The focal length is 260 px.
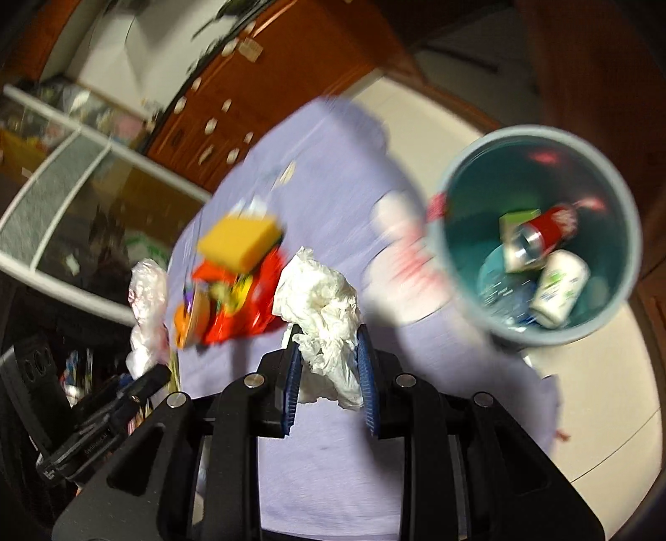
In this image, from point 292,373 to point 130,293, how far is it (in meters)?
0.19

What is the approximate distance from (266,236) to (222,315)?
0.13 m

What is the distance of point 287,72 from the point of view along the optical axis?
39.96 inches

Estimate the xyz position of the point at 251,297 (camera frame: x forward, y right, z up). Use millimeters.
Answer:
(289, -94, -32)

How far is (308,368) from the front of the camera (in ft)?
0.35

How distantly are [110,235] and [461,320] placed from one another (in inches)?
80.54

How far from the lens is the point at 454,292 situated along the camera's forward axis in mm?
170

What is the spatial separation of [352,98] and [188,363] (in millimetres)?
1467

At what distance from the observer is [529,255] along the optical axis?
0.26 metres

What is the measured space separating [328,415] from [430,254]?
0.15 metres

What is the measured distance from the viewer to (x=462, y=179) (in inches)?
10.12

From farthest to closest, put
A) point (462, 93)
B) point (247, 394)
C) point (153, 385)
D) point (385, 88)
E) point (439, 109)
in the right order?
point (385, 88) → point (439, 109) → point (462, 93) → point (153, 385) → point (247, 394)

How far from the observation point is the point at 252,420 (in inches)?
2.45

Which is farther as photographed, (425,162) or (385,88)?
(385,88)

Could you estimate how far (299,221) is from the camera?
291mm

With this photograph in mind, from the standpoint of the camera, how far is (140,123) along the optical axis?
4.039 feet

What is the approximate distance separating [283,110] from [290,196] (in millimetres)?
1178

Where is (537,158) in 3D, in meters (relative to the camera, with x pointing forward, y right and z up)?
(0.216, 0.248, 0.135)

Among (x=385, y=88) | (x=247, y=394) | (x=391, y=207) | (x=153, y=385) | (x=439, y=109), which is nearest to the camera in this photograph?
(x=247, y=394)

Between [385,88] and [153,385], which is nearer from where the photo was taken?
[153,385]

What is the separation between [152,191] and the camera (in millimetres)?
1242

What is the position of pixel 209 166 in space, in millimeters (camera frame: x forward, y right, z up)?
(1316, -730, 613)

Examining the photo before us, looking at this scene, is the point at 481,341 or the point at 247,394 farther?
the point at 481,341
